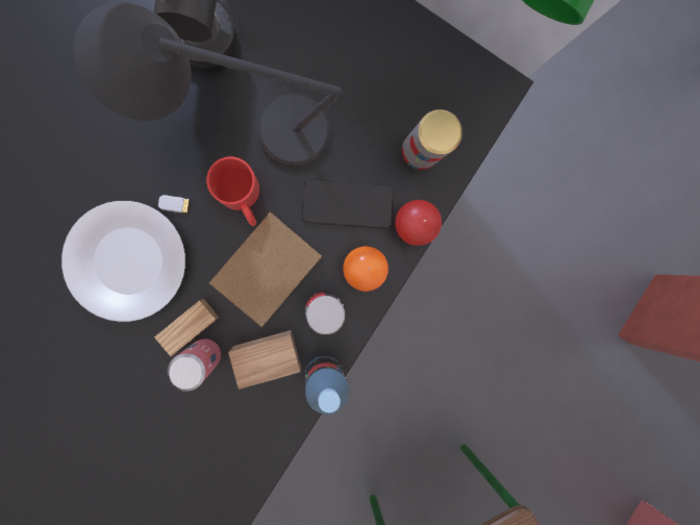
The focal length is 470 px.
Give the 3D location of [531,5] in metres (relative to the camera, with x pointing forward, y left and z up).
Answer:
(0.533, -0.203, 0.287)

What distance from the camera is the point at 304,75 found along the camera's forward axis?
0.795 metres

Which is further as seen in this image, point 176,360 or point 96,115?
point 96,115

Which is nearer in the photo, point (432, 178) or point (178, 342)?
point (178, 342)

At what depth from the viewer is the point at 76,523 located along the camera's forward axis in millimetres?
757

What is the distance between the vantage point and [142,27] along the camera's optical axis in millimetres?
503

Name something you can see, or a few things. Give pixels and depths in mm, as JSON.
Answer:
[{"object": "block", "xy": [186, 327], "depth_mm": 744}, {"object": "bottle", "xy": [326, 385], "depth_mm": 665}, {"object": "can", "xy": [431, 140], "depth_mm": 692}]

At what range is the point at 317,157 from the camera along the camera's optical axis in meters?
0.787

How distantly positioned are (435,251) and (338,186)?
3.269 feet

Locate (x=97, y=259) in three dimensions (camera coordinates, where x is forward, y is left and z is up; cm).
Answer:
(75.7, 41.8, 0.4)

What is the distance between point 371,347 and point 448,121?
1135 millimetres

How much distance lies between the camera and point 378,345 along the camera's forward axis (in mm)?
1706

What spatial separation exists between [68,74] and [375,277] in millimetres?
608

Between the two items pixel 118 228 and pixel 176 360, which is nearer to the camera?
pixel 176 360

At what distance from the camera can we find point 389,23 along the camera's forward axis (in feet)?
2.655

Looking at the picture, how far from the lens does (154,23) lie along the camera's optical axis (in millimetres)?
509

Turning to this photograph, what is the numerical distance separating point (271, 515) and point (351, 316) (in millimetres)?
1221

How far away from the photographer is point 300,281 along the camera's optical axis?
77.0cm
